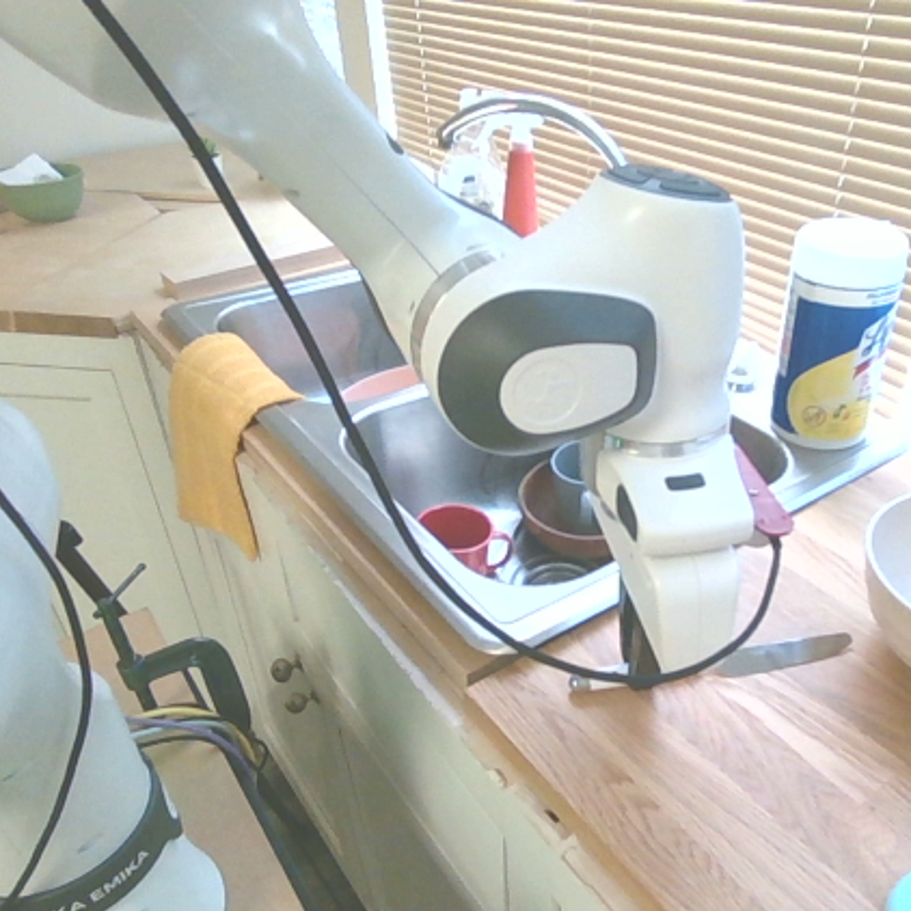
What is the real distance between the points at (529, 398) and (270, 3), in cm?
18.2
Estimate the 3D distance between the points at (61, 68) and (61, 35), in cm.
2.1
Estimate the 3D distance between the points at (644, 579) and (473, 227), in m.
0.220
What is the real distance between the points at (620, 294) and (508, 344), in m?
0.062
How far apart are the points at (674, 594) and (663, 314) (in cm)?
14.6
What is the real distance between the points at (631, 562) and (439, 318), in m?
0.201
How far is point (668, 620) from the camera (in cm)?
46.1
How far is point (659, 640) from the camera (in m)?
0.471
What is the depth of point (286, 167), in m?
0.412
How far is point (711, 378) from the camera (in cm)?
45.2
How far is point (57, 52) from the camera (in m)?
0.281
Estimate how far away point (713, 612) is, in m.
0.463
